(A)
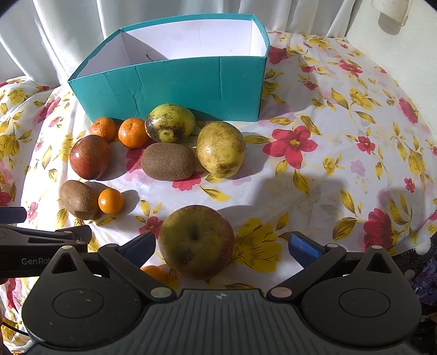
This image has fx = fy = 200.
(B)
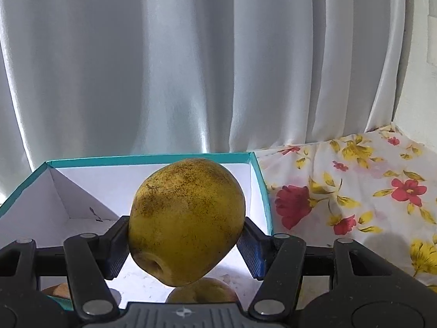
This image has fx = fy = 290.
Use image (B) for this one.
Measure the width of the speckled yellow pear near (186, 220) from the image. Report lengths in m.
0.05
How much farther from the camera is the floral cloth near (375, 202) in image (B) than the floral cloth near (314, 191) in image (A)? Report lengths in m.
0.12
